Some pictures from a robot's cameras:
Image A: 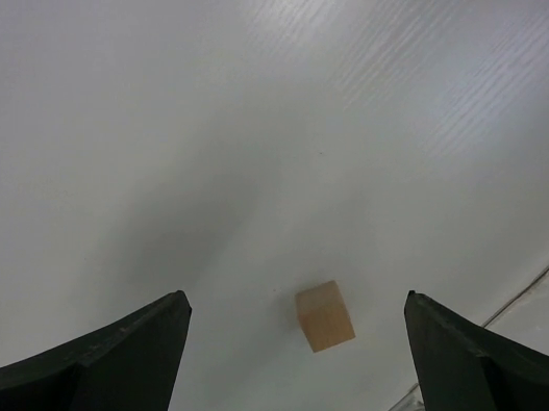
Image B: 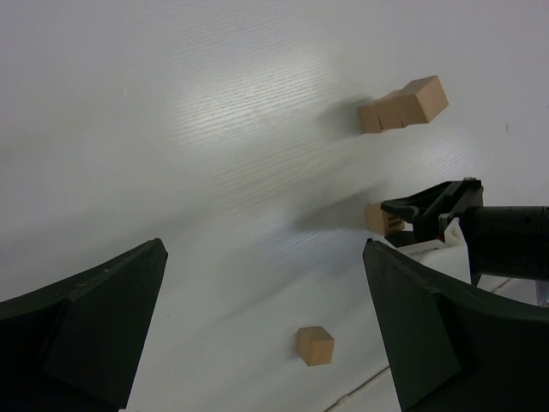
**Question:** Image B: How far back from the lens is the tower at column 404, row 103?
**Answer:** Roughly 297 mm

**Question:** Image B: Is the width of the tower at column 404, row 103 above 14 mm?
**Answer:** Yes

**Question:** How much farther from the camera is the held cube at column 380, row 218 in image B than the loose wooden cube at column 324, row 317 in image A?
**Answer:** 116 mm

